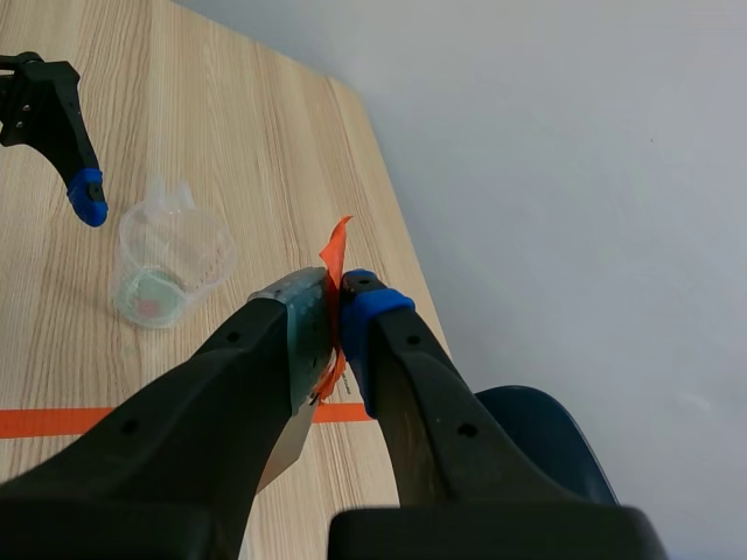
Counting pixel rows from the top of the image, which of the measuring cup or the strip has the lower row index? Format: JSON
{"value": "the measuring cup"}
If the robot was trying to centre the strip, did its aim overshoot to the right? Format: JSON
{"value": "yes"}
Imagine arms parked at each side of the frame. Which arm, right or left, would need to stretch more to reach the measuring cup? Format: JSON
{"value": "right"}
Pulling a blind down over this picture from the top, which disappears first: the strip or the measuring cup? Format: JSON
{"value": "the measuring cup"}
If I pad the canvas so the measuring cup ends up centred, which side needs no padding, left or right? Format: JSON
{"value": "right"}
